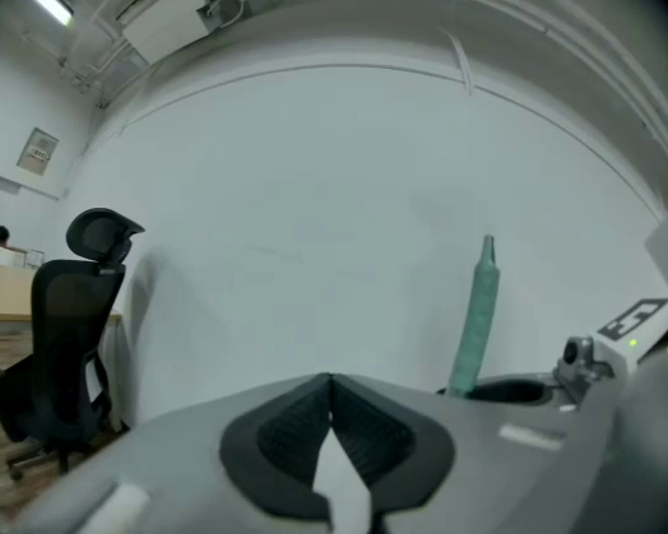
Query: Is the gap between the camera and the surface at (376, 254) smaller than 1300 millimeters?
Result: Yes
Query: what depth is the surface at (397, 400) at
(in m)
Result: 0.065 meters
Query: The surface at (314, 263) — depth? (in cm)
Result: 57.9 centimeters
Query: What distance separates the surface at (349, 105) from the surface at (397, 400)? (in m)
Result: 0.972 meters
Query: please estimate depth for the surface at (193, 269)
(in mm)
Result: 630 millimeters
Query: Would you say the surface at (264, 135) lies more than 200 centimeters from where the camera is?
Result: No
